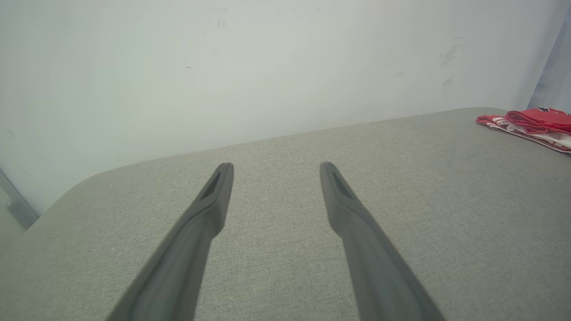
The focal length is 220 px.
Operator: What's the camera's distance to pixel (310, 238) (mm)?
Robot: 250 mm
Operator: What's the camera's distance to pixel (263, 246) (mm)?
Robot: 245 mm
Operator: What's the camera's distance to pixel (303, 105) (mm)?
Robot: 692 mm
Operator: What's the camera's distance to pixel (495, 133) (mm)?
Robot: 423 mm
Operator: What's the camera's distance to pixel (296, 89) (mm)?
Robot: 664 mm
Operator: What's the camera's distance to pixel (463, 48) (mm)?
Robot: 741 mm
